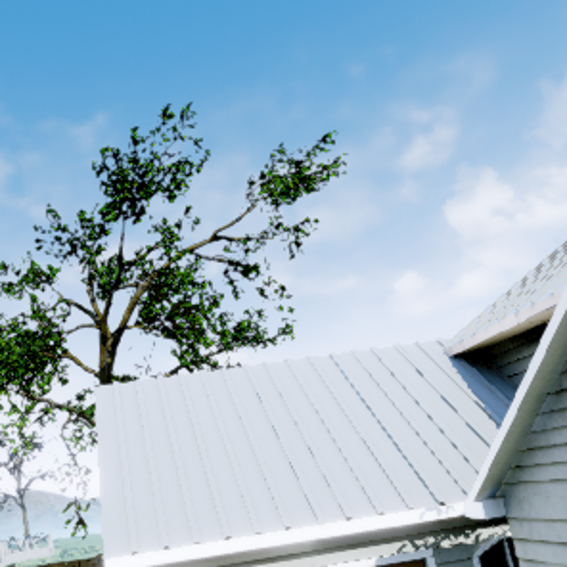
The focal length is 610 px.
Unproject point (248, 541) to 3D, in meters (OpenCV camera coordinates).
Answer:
(-0.56, 3.93, 8.90)

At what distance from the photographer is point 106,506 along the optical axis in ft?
30.5

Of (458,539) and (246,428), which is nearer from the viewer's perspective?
(458,539)

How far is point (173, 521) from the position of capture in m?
9.09

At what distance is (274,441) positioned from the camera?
36.3 ft

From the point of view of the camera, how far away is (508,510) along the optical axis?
8173mm

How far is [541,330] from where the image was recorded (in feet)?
40.0

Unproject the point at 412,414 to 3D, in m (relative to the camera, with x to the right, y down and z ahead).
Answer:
(2.33, 2.58, 12.00)

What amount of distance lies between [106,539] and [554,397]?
6343mm

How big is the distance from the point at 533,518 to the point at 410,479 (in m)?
2.79

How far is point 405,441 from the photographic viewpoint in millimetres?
11236

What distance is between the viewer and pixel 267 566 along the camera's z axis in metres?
9.28

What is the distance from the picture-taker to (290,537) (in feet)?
29.8

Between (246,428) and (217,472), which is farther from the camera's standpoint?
(246,428)

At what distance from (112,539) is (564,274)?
882cm

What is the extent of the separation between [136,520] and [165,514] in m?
0.47

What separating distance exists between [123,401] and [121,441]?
1403 millimetres

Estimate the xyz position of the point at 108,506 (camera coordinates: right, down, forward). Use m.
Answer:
(-2.87, 3.68, 9.30)

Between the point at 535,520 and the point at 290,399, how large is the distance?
18.0ft

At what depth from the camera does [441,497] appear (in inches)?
390
